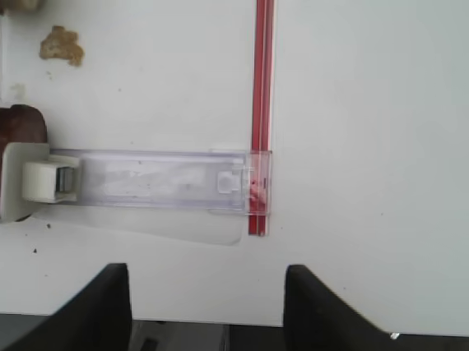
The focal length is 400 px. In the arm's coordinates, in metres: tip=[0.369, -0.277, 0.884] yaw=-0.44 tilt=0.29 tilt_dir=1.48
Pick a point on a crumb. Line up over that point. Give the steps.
Crumb: pixel (60, 44)
Spot straight below the gripper: (227, 217)
Error right in the picture ≈ -0.099 m
Error up in the picture ≈ 0.103 m
Picture right, in the arm's axes = (cos(yaw), sin(yaw)) = (cos(-0.44), sin(-0.44)) = (0.905, -0.426)
Picture up, in the arm's axes = (-sin(yaw), cos(yaw)) = (0.426, 0.905)
Move = error right * picture right + error up * picture up = -0.099 * (0.905, -0.426) + 0.103 * (0.426, 0.905) = (-0.046, 0.135) m
Target = tip + move = (0.369, -0.277) + (-0.046, 0.135) = (0.323, -0.142) m
Length of the move = sqrt((-0.046)^2 + 0.135^2) = 0.143 m
Lined up before moving (within 0.02 m)? 0.143 >= 0.02, so no
